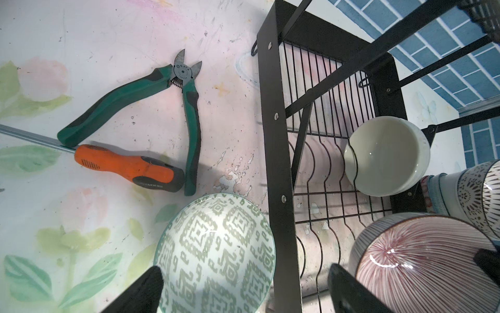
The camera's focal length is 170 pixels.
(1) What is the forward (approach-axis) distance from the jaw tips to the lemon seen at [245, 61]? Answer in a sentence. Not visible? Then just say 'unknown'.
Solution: unknown
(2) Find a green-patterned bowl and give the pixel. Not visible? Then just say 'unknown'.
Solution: [216, 252]
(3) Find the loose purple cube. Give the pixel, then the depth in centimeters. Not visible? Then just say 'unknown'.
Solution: unknown
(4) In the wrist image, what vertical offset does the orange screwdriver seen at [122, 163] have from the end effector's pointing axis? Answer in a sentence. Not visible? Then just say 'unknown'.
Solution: It's 1.5 centimetres up.
